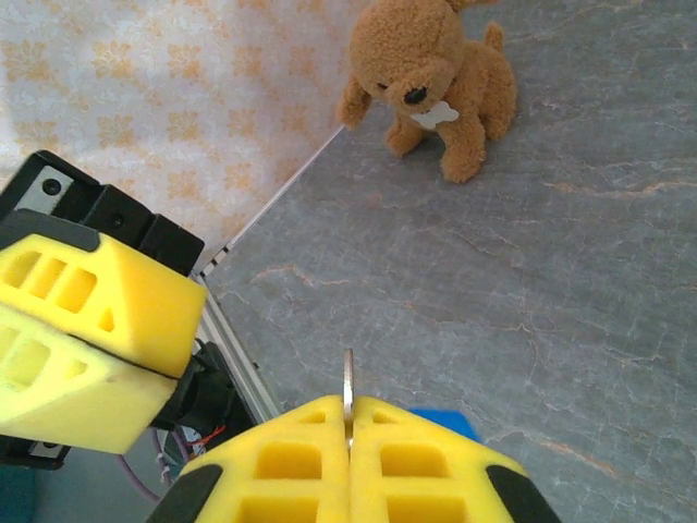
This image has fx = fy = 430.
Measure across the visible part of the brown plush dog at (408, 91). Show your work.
Actual size ≈ 20.9 cm
Opposite edges: (344, 91), (515, 91)
Size in the image = 515 - 344 = 171 px
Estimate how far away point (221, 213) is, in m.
0.76
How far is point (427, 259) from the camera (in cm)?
49.5
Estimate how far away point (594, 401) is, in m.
0.34
